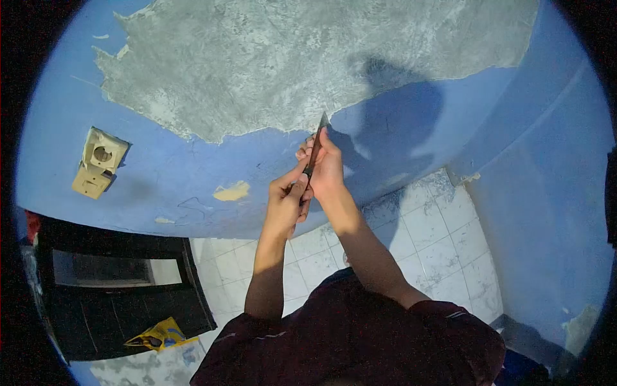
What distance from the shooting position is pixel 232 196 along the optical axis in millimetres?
517

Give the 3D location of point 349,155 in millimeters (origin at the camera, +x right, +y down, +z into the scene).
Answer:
(95, -127, 586)

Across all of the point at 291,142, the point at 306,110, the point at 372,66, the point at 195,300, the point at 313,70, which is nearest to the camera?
the point at 313,70

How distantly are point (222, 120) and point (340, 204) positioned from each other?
247mm

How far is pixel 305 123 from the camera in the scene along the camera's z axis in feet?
1.175

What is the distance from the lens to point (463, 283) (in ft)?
3.748

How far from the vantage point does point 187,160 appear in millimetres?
302

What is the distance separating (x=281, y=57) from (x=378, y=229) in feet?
4.687

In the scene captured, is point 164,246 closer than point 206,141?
No

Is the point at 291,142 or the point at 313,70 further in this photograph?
the point at 291,142

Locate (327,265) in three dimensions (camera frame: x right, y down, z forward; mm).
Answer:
(74, 534, 1501)

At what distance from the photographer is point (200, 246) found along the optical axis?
186.7 cm

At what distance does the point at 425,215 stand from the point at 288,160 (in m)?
1.274

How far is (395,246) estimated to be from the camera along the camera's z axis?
1.397 metres

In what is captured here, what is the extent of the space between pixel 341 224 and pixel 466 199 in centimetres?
142.5

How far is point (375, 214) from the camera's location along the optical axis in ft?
4.757

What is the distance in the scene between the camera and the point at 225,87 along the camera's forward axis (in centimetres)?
21.3

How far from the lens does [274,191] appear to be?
0.317 metres

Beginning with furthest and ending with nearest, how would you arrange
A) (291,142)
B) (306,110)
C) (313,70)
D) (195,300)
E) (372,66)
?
(195,300) > (291,142) > (306,110) > (372,66) > (313,70)

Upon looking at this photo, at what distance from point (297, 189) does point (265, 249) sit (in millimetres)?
116

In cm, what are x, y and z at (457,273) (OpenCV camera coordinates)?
(107.5, 59.1, 116.9)

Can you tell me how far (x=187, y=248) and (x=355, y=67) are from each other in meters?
2.410

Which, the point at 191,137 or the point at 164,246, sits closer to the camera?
the point at 191,137
